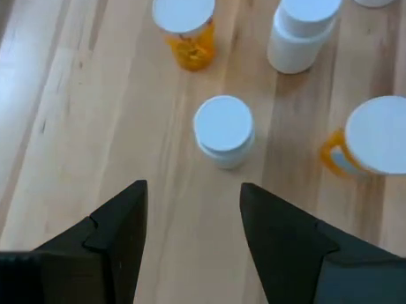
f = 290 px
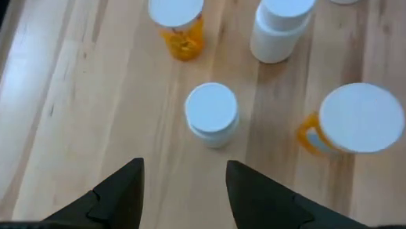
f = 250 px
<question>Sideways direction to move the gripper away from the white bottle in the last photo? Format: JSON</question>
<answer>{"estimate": "left"}</answer>
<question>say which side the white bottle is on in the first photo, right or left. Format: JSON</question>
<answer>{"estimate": "right"}</answer>
